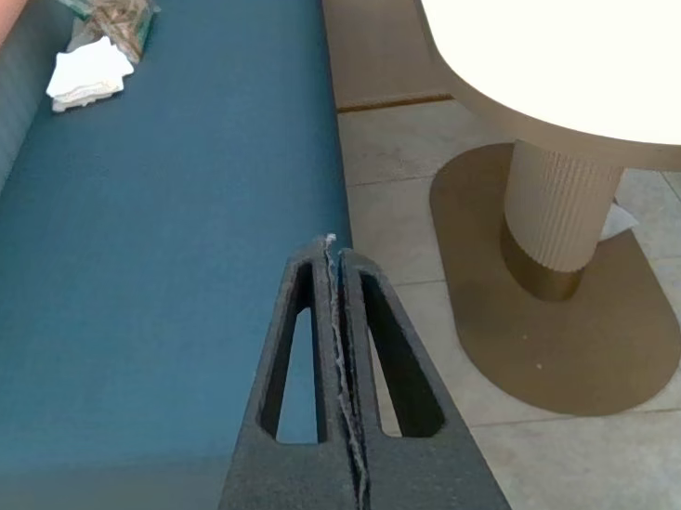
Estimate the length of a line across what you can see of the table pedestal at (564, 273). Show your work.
Actual size ≈ 41.3 cm
Opposite edges: (453, 314), (638, 247)
Size in pixels = √((638 − 453)² + (314 − 247)²) = 197 px
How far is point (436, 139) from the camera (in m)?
1.547
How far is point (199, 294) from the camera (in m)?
0.722
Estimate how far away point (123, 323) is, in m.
0.712
